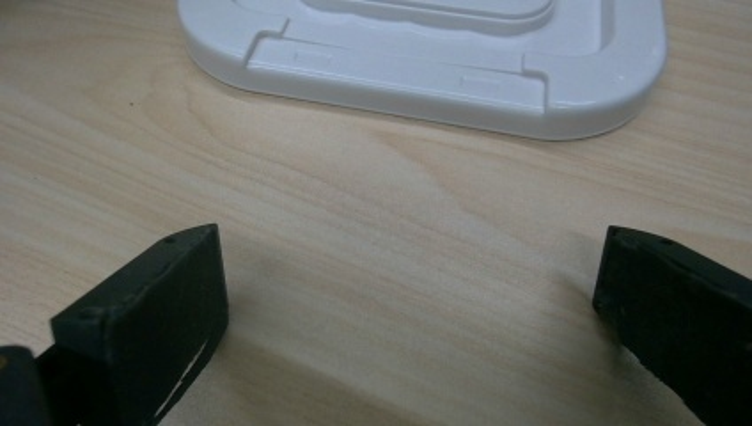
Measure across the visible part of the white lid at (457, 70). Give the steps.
Physical size ≈ 14.5 cm
Endpoints: (206, 70), (660, 70)
Size in pixels = 660 - 206 = 454 px
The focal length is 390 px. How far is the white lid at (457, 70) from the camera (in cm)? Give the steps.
Depth = focal length × physical size / size in pixels = 390 × 14.5 / 454 = 12.5 cm
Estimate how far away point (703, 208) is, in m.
0.11
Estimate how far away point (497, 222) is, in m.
0.11
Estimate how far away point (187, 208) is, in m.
0.11
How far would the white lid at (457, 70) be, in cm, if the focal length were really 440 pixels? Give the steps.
Depth = focal length × physical size / size in pixels = 440 × 14.5 / 454 = 14.1 cm
